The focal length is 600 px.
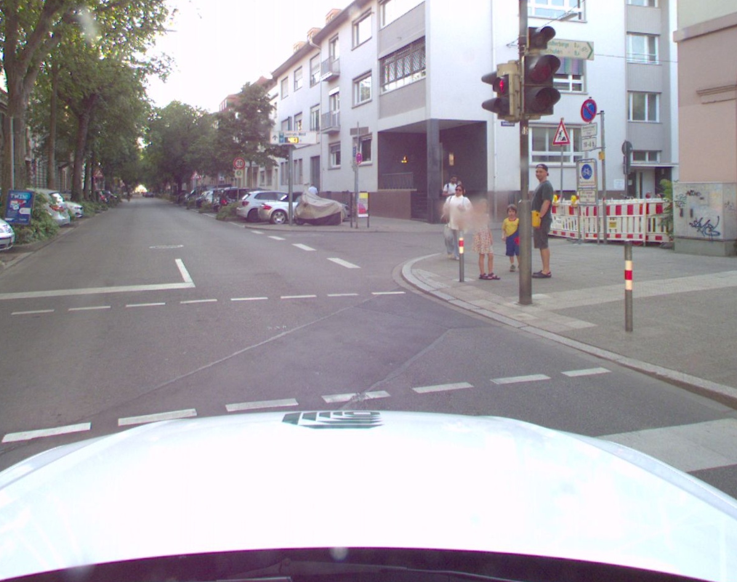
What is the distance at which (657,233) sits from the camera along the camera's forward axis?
1413 cm

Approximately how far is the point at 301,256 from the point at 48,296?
211 inches

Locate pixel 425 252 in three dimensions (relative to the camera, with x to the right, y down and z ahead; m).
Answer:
(1.25, -0.90, 13.70)

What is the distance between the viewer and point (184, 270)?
1053 cm

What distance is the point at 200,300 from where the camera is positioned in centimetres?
799

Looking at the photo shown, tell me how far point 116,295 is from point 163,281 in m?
1.23

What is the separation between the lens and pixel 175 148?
59.9m

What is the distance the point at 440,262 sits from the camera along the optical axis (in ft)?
38.4

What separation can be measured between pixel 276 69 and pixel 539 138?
922 inches

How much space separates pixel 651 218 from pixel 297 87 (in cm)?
3185

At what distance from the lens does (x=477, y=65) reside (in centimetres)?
2300

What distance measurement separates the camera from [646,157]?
92.9 feet

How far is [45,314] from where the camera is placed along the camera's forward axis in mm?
7220

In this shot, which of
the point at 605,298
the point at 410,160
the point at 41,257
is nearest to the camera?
the point at 605,298

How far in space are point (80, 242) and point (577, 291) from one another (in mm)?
13686

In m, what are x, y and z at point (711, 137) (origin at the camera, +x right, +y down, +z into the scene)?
(6.85, -3.10, 12.24)

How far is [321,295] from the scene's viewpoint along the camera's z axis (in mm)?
8543

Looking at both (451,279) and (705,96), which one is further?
(705,96)

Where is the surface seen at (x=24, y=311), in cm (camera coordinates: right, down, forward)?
(-434, 26, 733)

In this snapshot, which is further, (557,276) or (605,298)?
(557,276)

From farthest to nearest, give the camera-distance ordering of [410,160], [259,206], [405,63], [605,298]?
[410,160] → [259,206] → [405,63] → [605,298]

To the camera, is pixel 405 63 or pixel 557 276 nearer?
pixel 557 276

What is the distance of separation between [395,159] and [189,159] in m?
28.1
